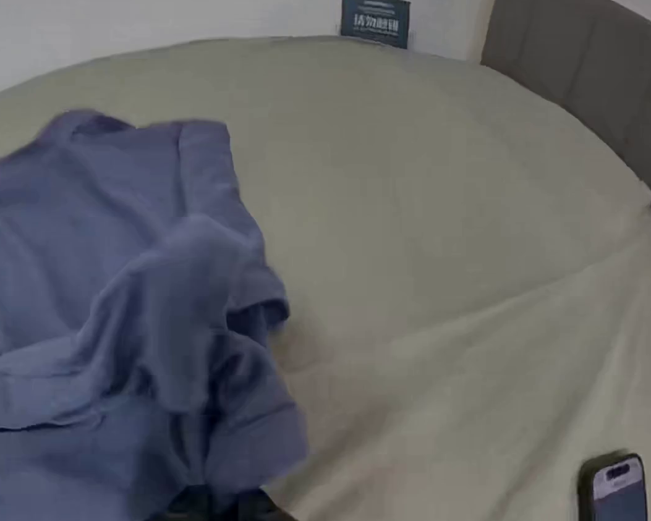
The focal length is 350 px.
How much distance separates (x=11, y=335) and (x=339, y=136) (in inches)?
12.65

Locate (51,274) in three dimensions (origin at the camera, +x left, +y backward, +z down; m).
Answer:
(0.166, -0.172, 0.001)

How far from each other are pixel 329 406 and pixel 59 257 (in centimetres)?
18.9

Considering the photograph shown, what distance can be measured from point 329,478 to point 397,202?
8.10 inches

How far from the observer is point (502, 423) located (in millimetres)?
171

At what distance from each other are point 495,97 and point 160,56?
1.935 feet

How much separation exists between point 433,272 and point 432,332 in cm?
4.7

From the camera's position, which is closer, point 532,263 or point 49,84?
point 532,263

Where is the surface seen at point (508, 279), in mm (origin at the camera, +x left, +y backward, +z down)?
(-135, -243, 7)

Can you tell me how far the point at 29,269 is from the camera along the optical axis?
0.172m

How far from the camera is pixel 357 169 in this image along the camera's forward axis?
30.3 cm

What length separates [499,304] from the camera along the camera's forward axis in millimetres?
226

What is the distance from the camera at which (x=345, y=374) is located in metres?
0.176

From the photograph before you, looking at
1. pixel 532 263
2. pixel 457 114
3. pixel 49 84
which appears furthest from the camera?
pixel 49 84

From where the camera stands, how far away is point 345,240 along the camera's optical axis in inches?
9.46

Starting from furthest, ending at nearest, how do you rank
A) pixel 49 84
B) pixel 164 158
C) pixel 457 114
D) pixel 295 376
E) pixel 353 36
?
pixel 353 36 → pixel 49 84 → pixel 457 114 → pixel 164 158 → pixel 295 376

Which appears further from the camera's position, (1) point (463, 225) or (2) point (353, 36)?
(2) point (353, 36)

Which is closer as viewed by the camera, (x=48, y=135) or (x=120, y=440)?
(x=120, y=440)

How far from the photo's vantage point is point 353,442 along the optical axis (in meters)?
0.153

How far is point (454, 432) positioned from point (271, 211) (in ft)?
0.605

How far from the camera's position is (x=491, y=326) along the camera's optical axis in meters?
0.213

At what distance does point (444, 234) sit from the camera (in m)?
0.261

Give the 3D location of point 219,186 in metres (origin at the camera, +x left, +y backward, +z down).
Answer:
(0.066, -0.219, -0.050)
